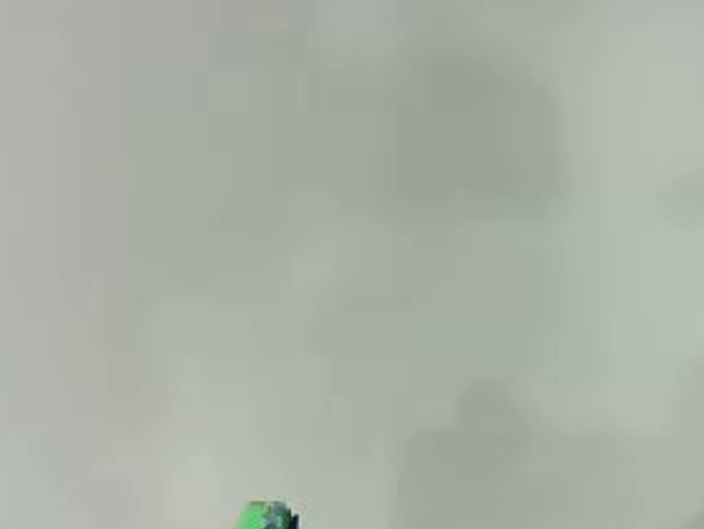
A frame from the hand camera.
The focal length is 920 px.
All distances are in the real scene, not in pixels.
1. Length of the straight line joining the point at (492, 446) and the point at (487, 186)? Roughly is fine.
~7 cm
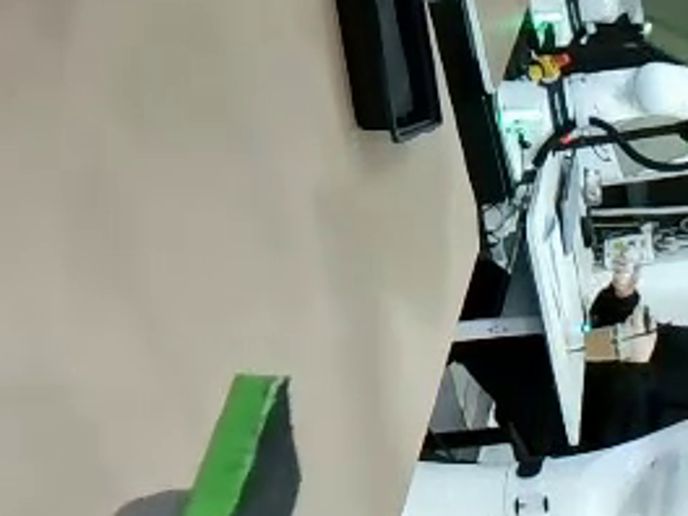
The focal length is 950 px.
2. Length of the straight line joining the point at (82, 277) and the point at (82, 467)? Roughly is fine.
~7 cm
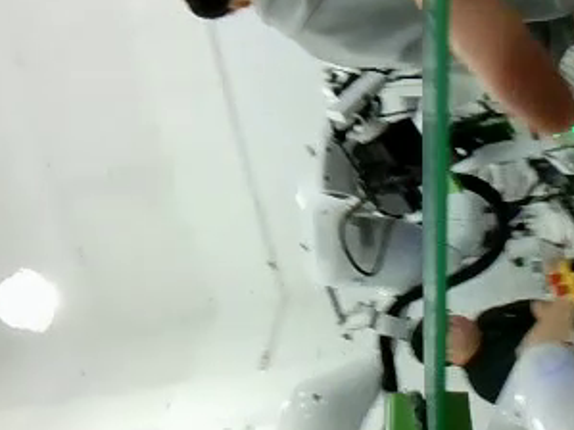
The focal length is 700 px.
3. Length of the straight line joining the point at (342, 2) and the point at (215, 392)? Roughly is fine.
~355 cm
